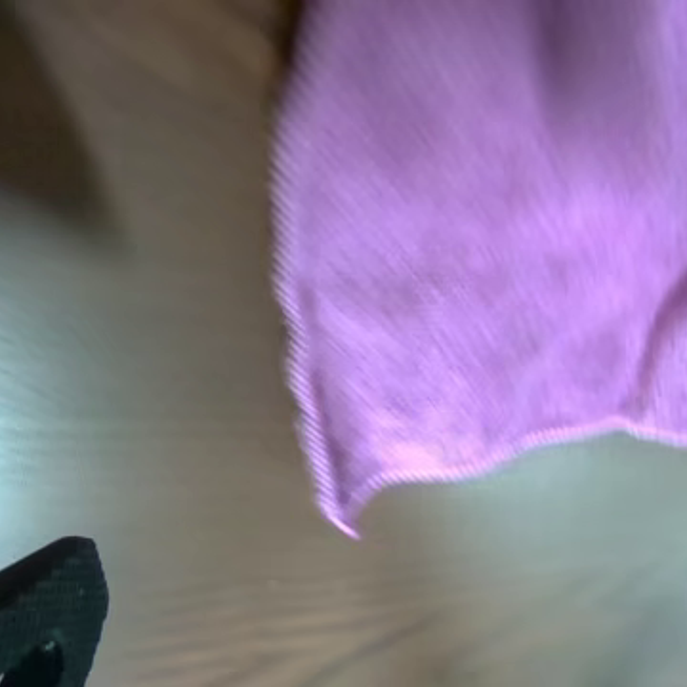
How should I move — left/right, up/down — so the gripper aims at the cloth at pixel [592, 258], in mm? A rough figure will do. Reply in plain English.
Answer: You'd go 68 millimetres to the right and 8 millimetres up.
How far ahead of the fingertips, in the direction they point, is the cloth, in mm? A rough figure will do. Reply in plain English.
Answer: Something like 124 millimetres.
